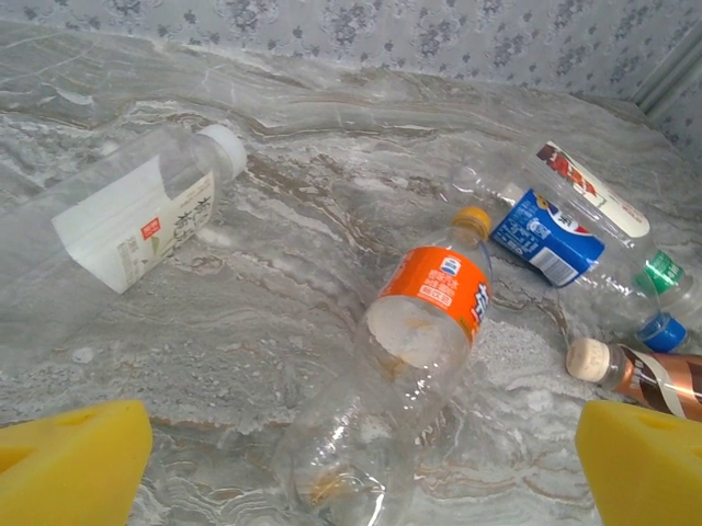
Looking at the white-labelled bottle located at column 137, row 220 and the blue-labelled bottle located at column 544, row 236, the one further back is the blue-labelled bottle.
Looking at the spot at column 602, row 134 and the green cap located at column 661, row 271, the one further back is the spot at column 602, row 134.
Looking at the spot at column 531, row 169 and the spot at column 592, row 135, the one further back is the spot at column 592, row 135.
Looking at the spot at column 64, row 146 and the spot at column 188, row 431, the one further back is the spot at column 64, row 146.
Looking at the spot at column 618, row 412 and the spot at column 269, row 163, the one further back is the spot at column 269, row 163.
